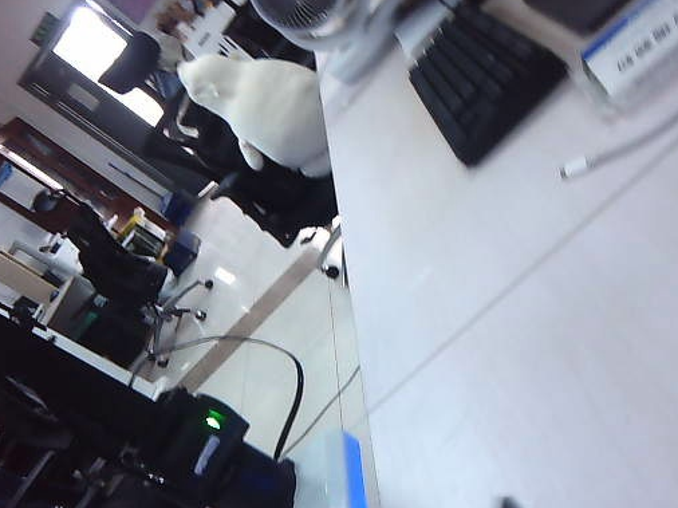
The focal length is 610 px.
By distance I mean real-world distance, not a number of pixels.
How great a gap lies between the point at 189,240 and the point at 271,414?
2.768 meters

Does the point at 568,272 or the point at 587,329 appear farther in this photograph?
the point at 568,272

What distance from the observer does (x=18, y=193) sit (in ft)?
16.405

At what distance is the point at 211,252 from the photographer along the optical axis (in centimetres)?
456.1

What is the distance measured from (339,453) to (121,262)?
12.277ft

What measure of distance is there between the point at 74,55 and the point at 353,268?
5410 millimetres

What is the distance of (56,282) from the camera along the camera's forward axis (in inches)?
165.64

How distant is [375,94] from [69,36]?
5.027 m

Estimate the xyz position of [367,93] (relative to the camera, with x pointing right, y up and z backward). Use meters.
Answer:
(0.055, 0.302, -1.154)

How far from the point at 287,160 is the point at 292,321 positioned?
98.2 cm

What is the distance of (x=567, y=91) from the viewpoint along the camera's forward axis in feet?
1.930

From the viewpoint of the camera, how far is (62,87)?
540.4 cm

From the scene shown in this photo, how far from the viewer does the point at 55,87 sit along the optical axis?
540.1 centimetres

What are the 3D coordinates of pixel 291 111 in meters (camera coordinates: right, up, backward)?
(-0.151, 0.454, -1.979)

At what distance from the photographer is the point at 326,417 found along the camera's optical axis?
2.083 meters

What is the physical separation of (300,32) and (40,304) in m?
3.406

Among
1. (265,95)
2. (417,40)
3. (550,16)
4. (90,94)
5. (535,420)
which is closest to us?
(535,420)

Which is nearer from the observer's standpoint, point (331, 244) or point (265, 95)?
point (265, 95)

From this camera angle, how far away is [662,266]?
371mm

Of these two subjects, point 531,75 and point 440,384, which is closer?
point 440,384

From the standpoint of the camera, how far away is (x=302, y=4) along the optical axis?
1.210 meters

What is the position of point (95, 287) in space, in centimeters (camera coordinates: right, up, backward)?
(-153.8, -21.5, -398.6)

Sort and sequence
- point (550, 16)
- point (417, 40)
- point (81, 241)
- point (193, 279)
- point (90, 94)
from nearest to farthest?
point (550, 16) → point (417, 40) → point (81, 241) → point (193, 279) → point (90, 94)
